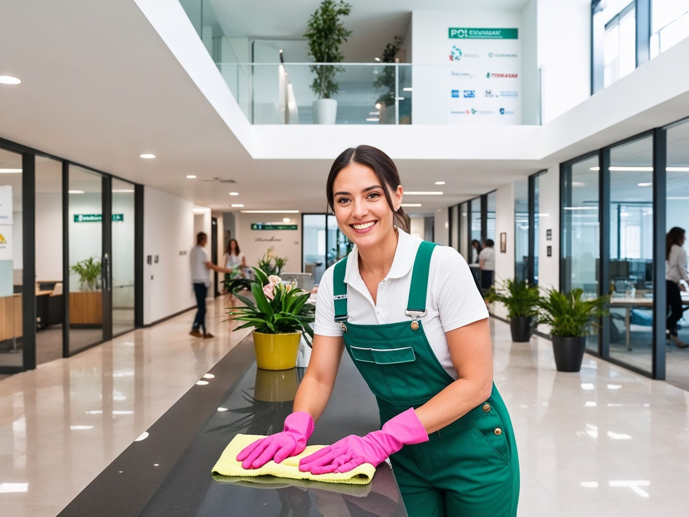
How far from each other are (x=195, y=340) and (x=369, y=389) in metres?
7.18

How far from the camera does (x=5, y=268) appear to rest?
20.1ft

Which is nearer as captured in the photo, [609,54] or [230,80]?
[230,80]

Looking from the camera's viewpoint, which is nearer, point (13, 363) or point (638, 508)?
point (638, 508)

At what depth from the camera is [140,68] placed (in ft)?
12.6

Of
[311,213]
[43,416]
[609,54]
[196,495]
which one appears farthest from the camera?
[311,213]

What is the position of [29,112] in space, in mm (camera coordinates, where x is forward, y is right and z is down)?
(4816, -2731, -1269)

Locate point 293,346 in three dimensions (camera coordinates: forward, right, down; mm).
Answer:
(2248, -204, 349)

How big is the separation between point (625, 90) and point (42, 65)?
519cm

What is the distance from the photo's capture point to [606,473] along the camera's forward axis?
356 cm

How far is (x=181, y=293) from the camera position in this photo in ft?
41.8

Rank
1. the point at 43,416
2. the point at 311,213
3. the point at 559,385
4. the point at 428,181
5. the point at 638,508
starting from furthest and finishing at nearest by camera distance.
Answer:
the point at 311,213, the point at 428,181, the point at 559,385, the point at 43,416, the point at 638,508

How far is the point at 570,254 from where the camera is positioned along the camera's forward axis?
8389mm

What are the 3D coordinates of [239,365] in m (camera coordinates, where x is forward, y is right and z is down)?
(2.30, -0.43, 0.44)

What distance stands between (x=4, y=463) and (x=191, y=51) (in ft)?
10.3

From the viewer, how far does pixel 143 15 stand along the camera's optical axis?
300cm

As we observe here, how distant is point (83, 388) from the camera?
5583 millimetres

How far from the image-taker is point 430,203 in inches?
623

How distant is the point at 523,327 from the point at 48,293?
7.13 metres

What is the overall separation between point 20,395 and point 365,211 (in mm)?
5281

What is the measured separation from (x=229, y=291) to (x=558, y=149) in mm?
6250

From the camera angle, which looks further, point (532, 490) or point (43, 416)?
point (43, 416)

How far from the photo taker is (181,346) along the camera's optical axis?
8091 millimetres
